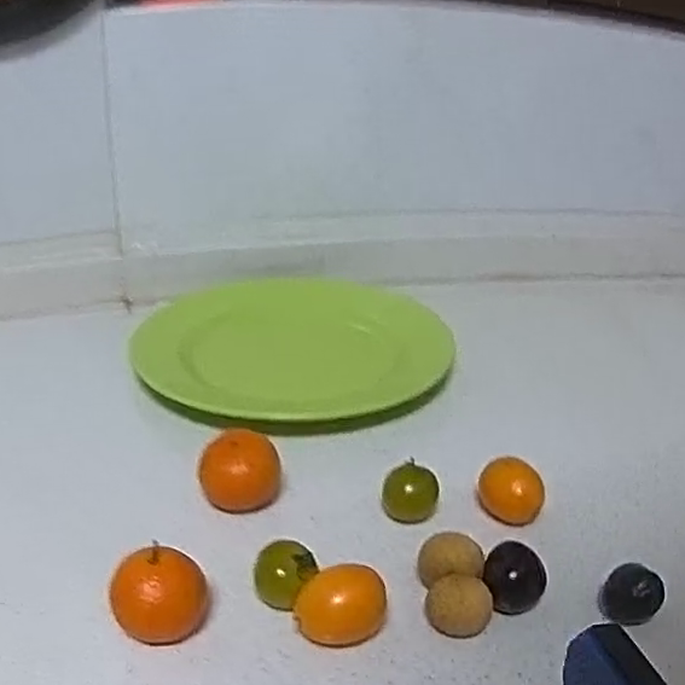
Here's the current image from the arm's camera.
**If you pan a magnifier upward starting at the photo's bottom edge, which of the green fruit at (282, 570) or the small orange at (241, 460) does it pass over first?**
the green fruit

**If the image is revealed gradually from the bottom up, which of the small orange at (241, 460) or the green fruit at (282, 570) appears last?**
the small orange

